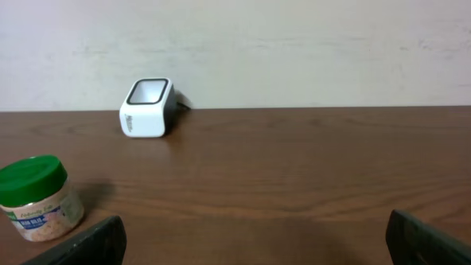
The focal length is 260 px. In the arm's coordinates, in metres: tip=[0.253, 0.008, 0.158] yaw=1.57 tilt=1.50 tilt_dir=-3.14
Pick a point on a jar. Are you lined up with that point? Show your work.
Jar: pixel (41, 206)
Going straight down, the gripper lands: below the image
Gap right in the image ~ -0.236 m
Gap up in the image ~ 0.143 m
Image right, in the arm's axes = (cos(yaw), sin(yaw)) = (cos(1.57), sin(1.57)) = (0.001, 1.000)
Image up, in the arm's axes = (-sin(yaw), cos(yaw)) = (-1.000, 0.001)
Move = gap right * image right + gap up * image up = -0.236 * (0.001, 1.000) + 0.143 * (-1.000, 0.001) = (-0.143, -0.236) m
Target = tip + move = (0.253, 0.008) + (-0.143, -0.236) = (0.110, -0.228) m
Length of the move = sqrt((-0.143)**2 + (-0.236)**2) = 0.276 m
Lined up (within 0.02 m)? 0.276 >= 0.02, so no
